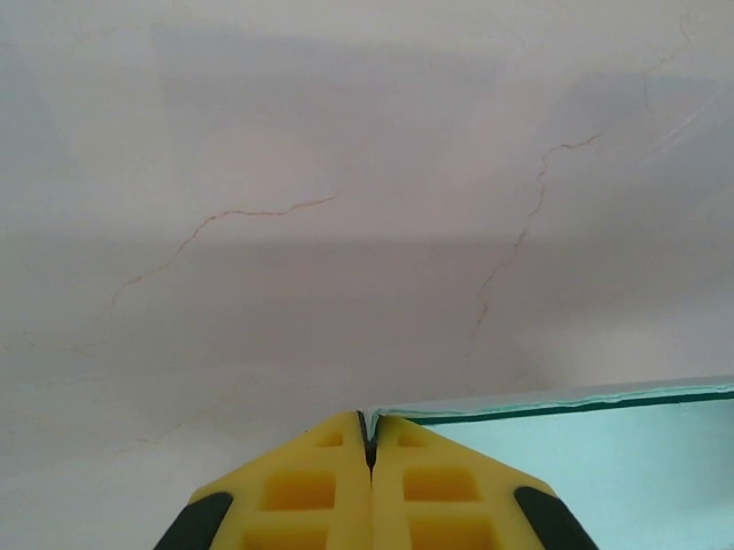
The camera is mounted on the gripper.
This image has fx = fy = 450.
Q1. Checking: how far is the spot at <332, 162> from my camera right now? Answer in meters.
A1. The camera is 0.272 m from the spot at <332, 162>.

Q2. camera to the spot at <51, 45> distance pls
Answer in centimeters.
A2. I'd say 25.5 cm.

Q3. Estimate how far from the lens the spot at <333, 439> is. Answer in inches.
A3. I'd estimate 3.2 in.

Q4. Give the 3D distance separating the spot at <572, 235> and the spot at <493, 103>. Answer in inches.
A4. Straight line: 4.5 in.

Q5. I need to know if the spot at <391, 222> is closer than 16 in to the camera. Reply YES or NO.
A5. YES.

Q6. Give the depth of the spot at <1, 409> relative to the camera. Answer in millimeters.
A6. 179 mm, roughly.

